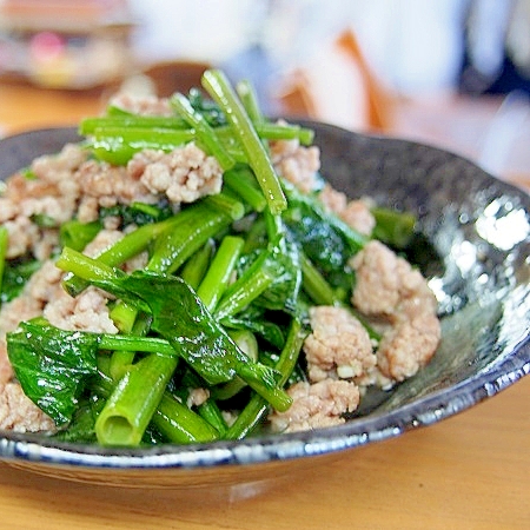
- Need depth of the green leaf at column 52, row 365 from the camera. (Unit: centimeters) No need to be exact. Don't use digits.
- twenty-seven centimetres
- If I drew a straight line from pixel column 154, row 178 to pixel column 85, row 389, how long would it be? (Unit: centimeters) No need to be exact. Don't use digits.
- six centimetres
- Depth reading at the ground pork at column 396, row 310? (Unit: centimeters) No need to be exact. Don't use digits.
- thirty-one centimetres
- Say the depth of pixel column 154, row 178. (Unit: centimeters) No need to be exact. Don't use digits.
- thirty centimetres
